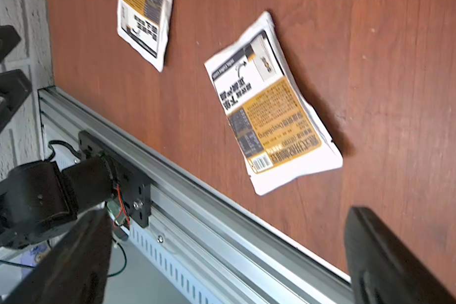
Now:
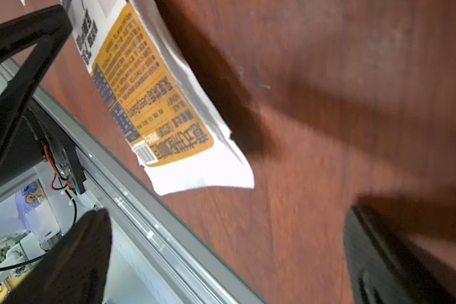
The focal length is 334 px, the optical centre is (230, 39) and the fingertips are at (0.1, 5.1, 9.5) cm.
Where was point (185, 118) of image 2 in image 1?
[306, 132]
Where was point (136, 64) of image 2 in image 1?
[280, 105]
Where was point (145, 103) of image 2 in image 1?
[279, 127]
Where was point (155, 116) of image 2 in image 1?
[284, 134]
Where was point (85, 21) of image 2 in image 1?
[237, 83]
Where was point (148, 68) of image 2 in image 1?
[288, 107]
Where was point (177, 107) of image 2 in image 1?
[302, 127]
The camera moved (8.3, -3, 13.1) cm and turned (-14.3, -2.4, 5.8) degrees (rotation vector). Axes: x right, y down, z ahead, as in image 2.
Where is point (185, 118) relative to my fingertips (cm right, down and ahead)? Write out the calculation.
Same point in image 1: (306, 132)
Lens distortion: small
With the camera's turn undone = (306, 132) rotated by (14.3, 2.4, -5.8) degrees = (323, 38)
Disparity in x = 323 − 185 = 138 px
Pixels from centre = 323 − 230 = 93 px
Depth = (focal length × move right − pixels from centre × move ahead) / disparity = (334 × 8.3 − 93 × 13.1) / 138 = (2772.2 − 1218.3) / 138 = 1553.9 / 138 = 11.3 cm
Right of the camera ≈ -1.5 cm
Down from the camera ≈ 2.5 cm
Offset = (right, down, depth) − fingertips = (-1.5, 2.5, 11.3) − (0.1, 5.1, 9.5) = (-1.6, -2.6, 1.8) cm
Between the fingers? no
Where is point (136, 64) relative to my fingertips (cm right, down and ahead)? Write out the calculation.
Same point in image 1: (280, 105)
Lens distortion: small
With the camera's turn undone = (280, 105) rotated by (14.3, 2.4, -5.8) degrees = (296, 15)
Disparity in x = 296 − 136 = 160 px
Pixels from centre = 296 − 230 = 66 px
Depth = (focal length × move right − pixels from centre × move ahead) / disparity = (334 × 8.3 − 66 × 13.1) / 160 = (2772.2 − 864.6) / 160 = 1907.6 / 160 = 11.9 cm
Right of the camera = (x − centre x) × depth / focal length = (136 − 230) × 11.9 / 334 = -3.3 cm
Down from the camera = (y − centre y) × depth / focal length = (64 − 39) × 11.9 / 334 = 0.9 cm
Offset = (right, down, depth) − fingertips = (-3.3, 0.9, 11.9) − (0.1, 5.1, 9.5) = (-3.4, -4.2, 2.4) cm
Between the fingers? no
